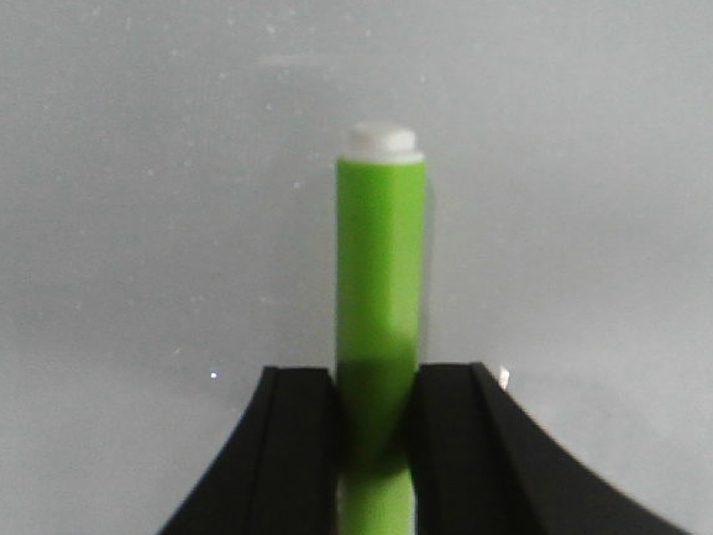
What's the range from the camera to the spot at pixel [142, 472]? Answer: 5.8 inches
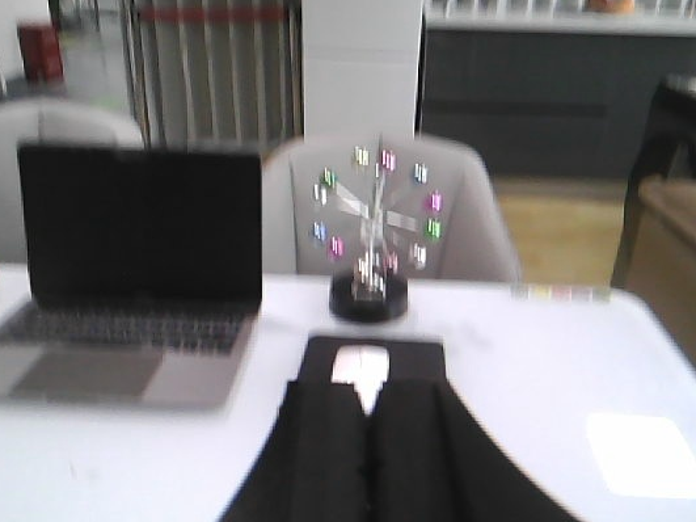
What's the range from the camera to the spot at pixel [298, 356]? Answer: 29.6 inches
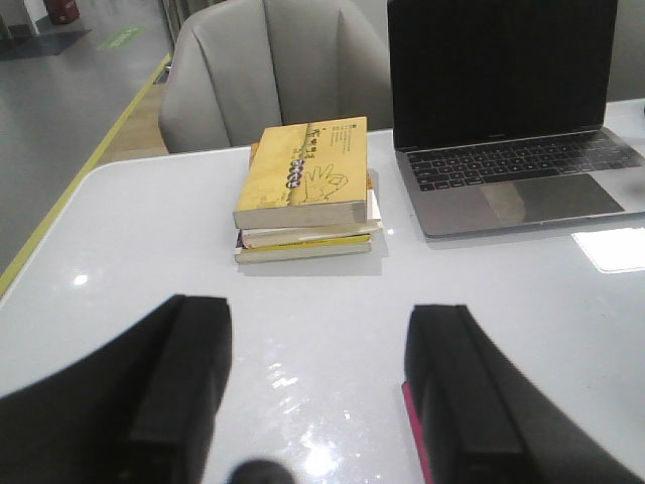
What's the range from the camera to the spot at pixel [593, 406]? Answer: 14.8 inches
